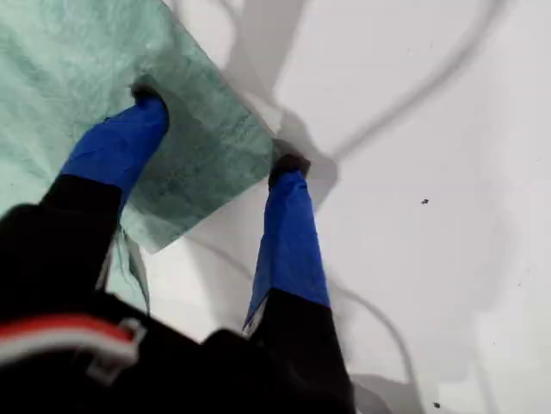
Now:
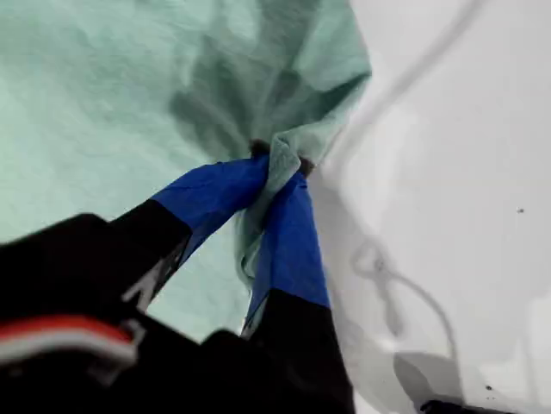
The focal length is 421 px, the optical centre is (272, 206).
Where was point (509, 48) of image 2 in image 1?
[347, 20]
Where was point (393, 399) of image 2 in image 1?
out of view
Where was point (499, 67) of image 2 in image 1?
[344, 43]
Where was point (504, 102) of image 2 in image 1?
[360, 80]
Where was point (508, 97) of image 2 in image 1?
[361, 74]
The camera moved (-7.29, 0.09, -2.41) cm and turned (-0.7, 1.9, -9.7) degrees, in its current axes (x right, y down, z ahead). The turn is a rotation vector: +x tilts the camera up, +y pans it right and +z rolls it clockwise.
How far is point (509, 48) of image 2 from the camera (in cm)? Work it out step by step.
Same point in image 1: (347, 20)
Lens distortion: small
Corrected for the turn = (347, 20) rotated by (0.7, -1.9, 9.7) degrees = (364, 29)
Parallax in x = 364 - 509 = -145 px
Pixels from centre = 364 - 272 = 92 px
Depth = (focal length * move right - pixels from centre * move ahead) / parallax = (421 * (-7.29) - 92 * (-2.41)) / (-145) = (-3069.09 - (-221.72)) / (-145) = -2847.37 / (-145) = 19.6 cm
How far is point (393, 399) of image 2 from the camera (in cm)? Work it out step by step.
Same point in image 1: out of view, so can't triangulate
Depth by eye ≈ 30.8 cm
